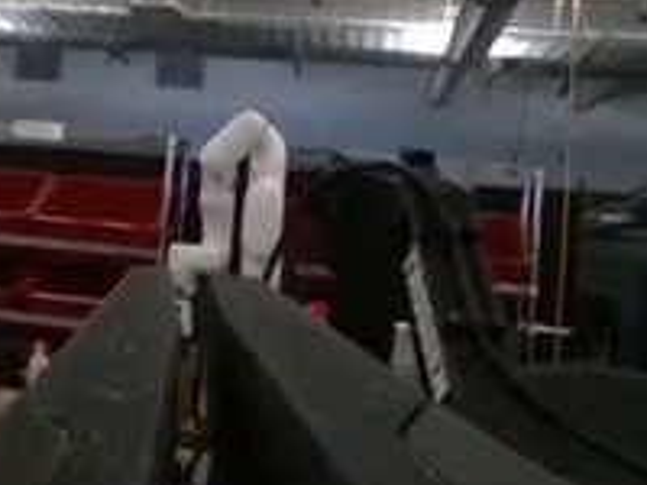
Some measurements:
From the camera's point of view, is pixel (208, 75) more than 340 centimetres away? Yes
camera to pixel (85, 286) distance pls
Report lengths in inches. Approx. 138.5 inches
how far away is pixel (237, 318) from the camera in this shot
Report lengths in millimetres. Approx. 94 millimetres
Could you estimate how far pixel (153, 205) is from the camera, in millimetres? Approx. 3758 millimetres
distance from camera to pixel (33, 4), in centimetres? Approx. 460.4 centimetres
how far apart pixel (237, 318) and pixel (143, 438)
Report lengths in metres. Approx. 0.025 metres
